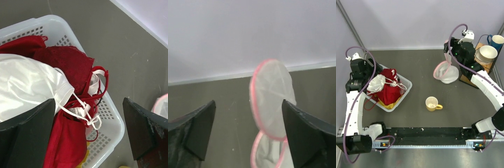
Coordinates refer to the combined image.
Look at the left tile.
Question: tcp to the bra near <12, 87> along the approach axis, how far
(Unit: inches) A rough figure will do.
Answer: 2

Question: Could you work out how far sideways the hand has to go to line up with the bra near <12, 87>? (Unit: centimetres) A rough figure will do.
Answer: 13 left

